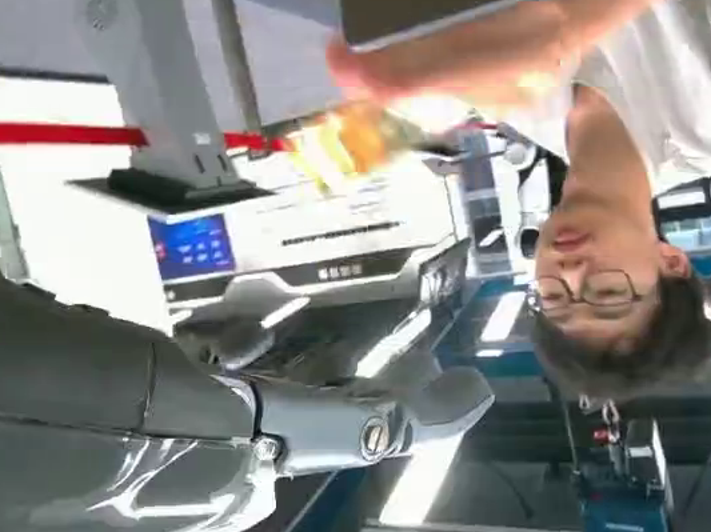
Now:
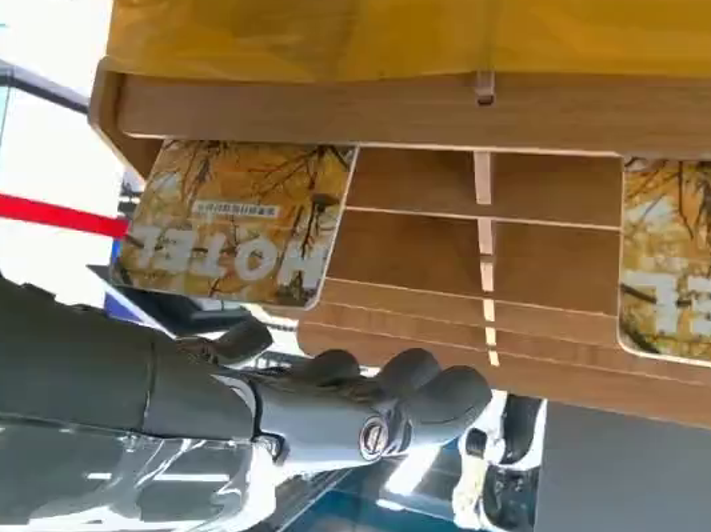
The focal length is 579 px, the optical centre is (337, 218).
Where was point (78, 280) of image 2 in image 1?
[120, 239]
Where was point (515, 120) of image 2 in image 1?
out of view
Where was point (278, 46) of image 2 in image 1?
out of view
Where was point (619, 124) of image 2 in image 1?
out of view
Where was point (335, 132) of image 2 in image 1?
out of view
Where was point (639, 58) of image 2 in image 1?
out of view
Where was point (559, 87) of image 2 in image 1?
out of view
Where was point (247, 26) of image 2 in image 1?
out of view
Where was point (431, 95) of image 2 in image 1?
out of view
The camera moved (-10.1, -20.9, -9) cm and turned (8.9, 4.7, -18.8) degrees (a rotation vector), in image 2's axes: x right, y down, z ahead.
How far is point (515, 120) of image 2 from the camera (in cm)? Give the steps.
Same point in image 1: out of view, so can't triangulate
Estimated depth: about 11.6 cm
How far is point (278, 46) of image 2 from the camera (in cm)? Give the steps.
Same point in image 1: out of view, so can't triangulate
Estimated depth: about 13.6 cm
